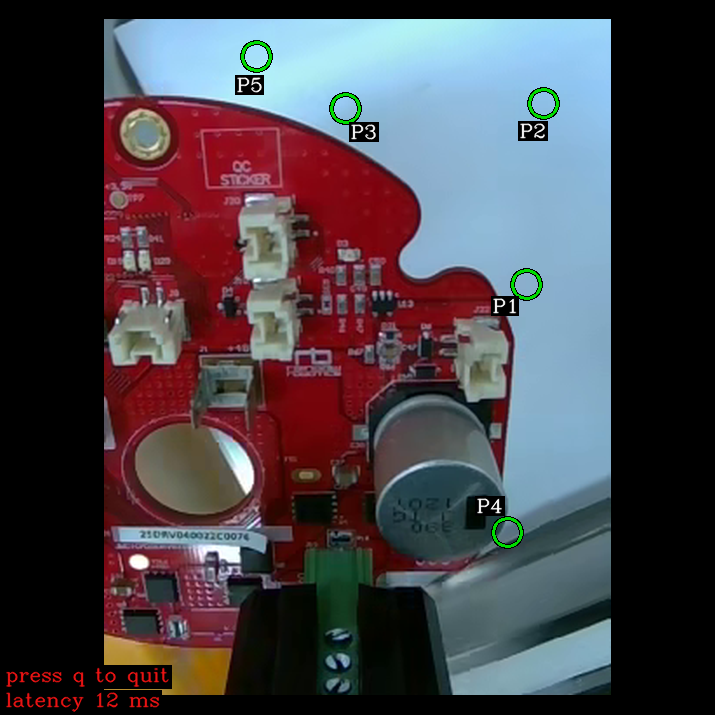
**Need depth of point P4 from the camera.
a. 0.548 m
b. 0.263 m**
b

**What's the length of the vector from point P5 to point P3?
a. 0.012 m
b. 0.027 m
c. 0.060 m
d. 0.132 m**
b

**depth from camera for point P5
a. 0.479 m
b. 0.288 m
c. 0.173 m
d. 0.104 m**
c

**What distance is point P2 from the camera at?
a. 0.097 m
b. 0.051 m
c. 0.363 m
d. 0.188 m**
d

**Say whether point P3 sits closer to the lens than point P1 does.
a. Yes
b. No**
a

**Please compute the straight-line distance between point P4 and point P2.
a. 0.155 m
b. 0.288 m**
a

